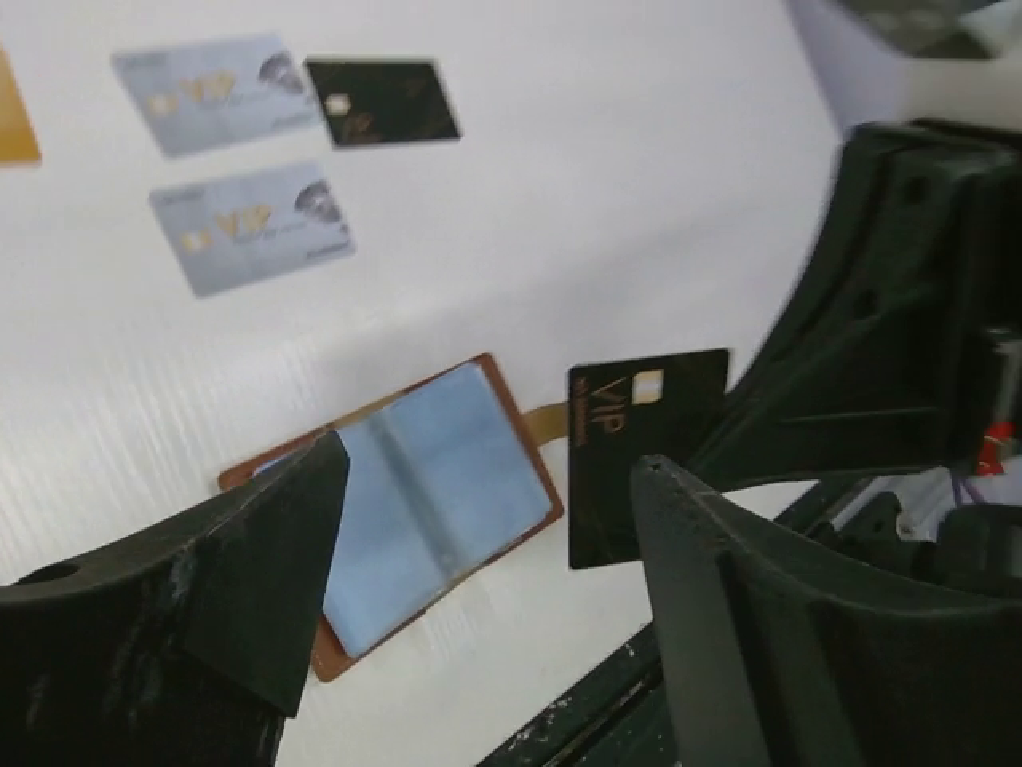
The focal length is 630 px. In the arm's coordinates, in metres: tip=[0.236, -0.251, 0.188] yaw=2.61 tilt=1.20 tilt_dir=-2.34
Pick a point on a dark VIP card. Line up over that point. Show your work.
Dark VIP card: at (650, 406)
Where the gripper would land: (307, 513)
Error right in the picture: about 0.069 m
Error up in the picture: about 0.028 m
Picture right, in the arm's axes = (cos(yaw), sin(yaw)) = (cos(2.61), sin(2.61)) = (-0.862, 0.507)
Picture up, in the arm's axes = (-sin(yaw), cos(yaw)) = (-0.507, -0.862)
Move = error right * picture right + error up * picture up = 0.069 * (-0.862, 0.507) + 0.028 * (-0.507, -0.862) = (-0.074, 0.011) m
New position = tip + move = (0.236, -0.251) + (-0.074, 0.011) = (0.162, -0.240) m
Length of the move = sqrt((-0.074)^2 + 0.011^2) = 0.075 m
Lined up already (within 0.02 m)? 0.075 >= 0.02, so no
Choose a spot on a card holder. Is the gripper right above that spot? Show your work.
Card holder: at (449, 491)
Where the gripper would land: (307, 513)
Error right in the picture: about 0.069 m
Error up in the picture: about 0.014 m
Picture right, in the arm's axes = (cos(yaw), sin(yaw)) = (cos(2.61), sin(2.61)) = (-0.862, 0.507)
Picture up, in the arm's axes = (-sin(yaw), cos(yaw)) = (-0.507, -0.862)
Move = error right * picture right + error up * picture up = 0.069 * (-0.862, 0.507) + 0.014 * (-0.507, -0.862) = (-0.067, 0.023) m
New position = tip + move = (0.236, -0.251) + (-0.067, 0.023) = (0.169, -0.228) m
Length of the move = sqrt((-0.067)^2 + 0.023^2) = 0.071 m
Lined up (within 0.02 m)? 0.071 >= 0.02, so no
